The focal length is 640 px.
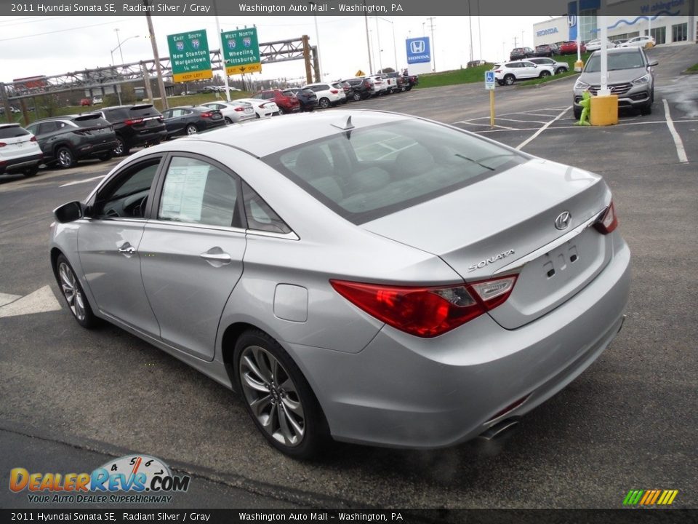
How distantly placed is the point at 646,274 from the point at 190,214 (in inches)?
144

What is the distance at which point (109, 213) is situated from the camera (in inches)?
182

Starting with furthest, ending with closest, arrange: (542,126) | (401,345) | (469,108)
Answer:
(469,108)
(542,126)
(401,345)

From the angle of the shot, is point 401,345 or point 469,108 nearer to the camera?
point 401,345

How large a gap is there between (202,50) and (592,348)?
4807cm

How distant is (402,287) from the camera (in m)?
2.46

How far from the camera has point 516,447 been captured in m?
3.10

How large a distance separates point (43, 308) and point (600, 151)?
9.68 m

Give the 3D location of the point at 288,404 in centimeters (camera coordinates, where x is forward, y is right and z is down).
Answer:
(306, -29, 68)

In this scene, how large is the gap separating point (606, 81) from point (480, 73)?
49.1m

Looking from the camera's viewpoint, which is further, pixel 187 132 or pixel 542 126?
pixel 187 132

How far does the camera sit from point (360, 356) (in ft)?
8.46

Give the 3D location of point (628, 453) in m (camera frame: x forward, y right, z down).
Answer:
(2.94, 1.28, 0.88)

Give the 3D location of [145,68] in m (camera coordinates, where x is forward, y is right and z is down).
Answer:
(41.44, -13.15, -12.54)

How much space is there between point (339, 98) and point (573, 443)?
41110 mm

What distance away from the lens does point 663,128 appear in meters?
13.6

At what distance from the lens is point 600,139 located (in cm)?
1309

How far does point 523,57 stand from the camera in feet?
221

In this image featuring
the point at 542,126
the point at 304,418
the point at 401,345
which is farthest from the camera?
the point at 542,126

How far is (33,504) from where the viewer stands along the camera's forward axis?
3121 millimetres

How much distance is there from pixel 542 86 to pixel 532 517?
38372mm

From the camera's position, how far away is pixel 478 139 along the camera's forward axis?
157 inches

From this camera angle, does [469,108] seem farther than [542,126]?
Yes
